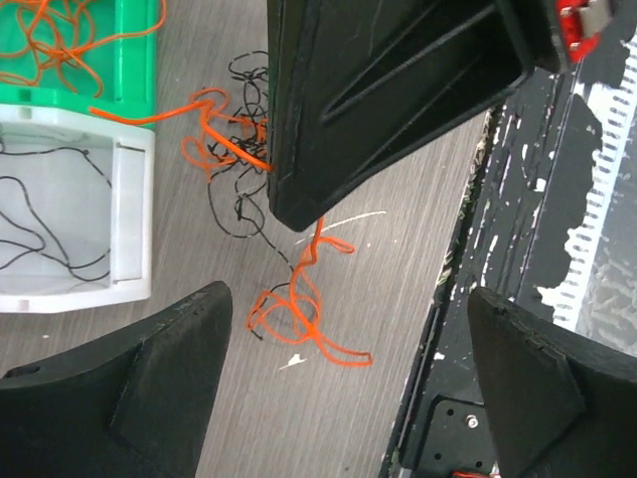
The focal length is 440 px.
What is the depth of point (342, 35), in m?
0.10
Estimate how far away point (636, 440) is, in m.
0.06
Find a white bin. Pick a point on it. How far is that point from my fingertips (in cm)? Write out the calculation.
Where the fingertips would meet: at (347, 291), depth ≈ 14.9 cm
White bin: at (54, 257), depth ≈ 31.7 cm
Forward = object depth - fingertip depth = 31.7 - 14.9 = 16.8 cm
Right of the fingertips ≈ -21.9 cm
Down from the fingertips ≈ -0.5 cm
Total distance = √(forward² + right² + down²) = √(16.8² + (-21.9)² + (-0.5)²) = 27.6 cm
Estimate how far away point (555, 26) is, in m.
0.10
